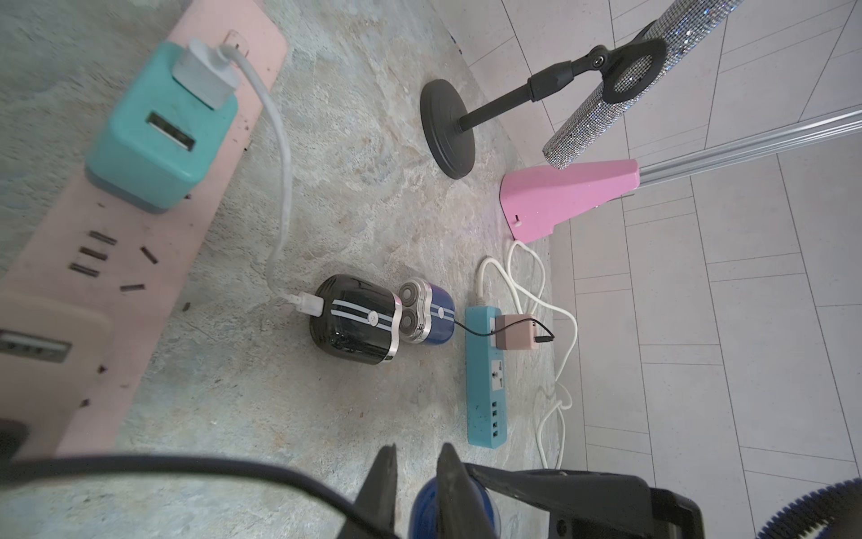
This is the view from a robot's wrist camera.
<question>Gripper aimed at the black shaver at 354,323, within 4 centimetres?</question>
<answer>No.</answer>
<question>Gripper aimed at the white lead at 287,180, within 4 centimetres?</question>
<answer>No.</answer>
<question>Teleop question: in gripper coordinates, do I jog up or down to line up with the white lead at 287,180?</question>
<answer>It's up in the gripper's frame.</answer>
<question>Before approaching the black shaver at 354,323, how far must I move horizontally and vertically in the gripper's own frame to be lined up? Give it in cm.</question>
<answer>Move 4.3 centimetres left and 2.6 centimetres down.</answer>
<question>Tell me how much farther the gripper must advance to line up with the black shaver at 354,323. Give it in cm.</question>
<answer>It's 10.8 centimetres.</answer>
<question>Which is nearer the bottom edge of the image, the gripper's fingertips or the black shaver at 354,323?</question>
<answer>The gripper's fingertips are nearer the bottom of the image than the black shaver at 354,323.</answer>
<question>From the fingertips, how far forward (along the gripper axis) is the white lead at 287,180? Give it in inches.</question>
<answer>Close to 5.3 inches.</answer>
